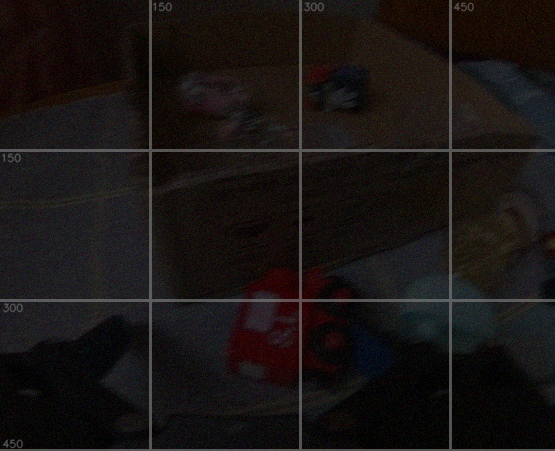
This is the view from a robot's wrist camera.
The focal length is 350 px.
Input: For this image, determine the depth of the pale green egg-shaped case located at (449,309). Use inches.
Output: 6.0 inches
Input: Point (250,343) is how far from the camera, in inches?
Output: 4.9 inches
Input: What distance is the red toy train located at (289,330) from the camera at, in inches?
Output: 5.1 inches
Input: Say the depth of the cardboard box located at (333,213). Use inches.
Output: 6.0 inches
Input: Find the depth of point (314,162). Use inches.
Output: 4.9 inches
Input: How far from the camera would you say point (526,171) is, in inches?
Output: 11.6 inches
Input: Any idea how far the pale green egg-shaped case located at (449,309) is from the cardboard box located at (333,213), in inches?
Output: 3.0 inches
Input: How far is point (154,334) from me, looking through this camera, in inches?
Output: 5.9 inches
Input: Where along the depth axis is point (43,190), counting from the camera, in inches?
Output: 7.8 inches
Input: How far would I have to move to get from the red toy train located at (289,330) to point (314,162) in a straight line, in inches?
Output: 2.5 inches
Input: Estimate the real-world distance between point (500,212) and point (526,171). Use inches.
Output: 7.1 inches
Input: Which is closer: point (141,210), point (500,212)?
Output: point (141,210)
